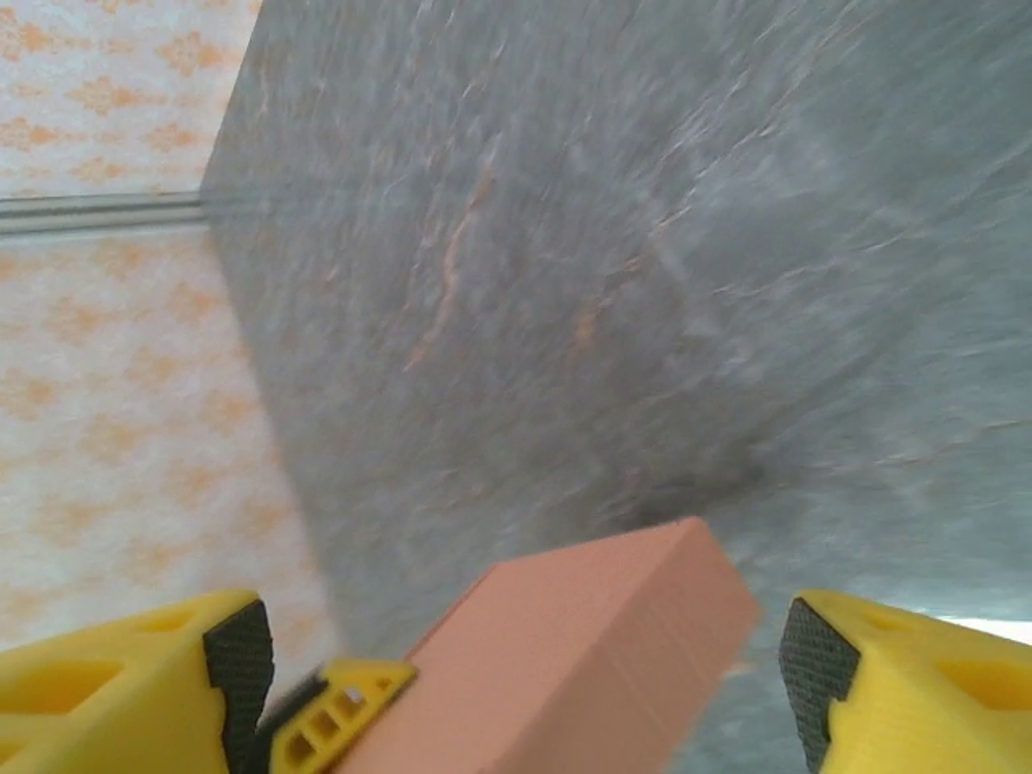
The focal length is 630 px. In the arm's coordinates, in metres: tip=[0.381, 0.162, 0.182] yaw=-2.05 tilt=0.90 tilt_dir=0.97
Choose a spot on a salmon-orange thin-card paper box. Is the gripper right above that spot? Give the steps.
Salmon-orange thin-card paper box: at (582, 657)
Spot straight below the gripper: (950, 378)
Offset right in the image ≈ -0.033 m
Offset up in the image ≈ -0.061 m
Image right, in the arm's axes = (cos(yaw), sin(yaw)) = (cos(-2.05), sin(-2.05)) = (-0.461, -0.887)
Image up, in the arm's axes = (-sin(yaw), cos(yaw)) = (0.887, -0.461)
Move = offset right * image right + offset up * image up = -0.033 * (-0.461, -0.887) + (-0.061) * (0.887, -0.461) = (-0.039, 0.057) m
Goal = tip + move = (0.381, 0.162) + (-0.039, 0.057) = (0.342, 0.219) m
Distance to move = sqrt((-0.039)^2 + 0.057^2) = 0.069 m
Lined up (within 0.02 m)? 0.069 >= 0.02, so no
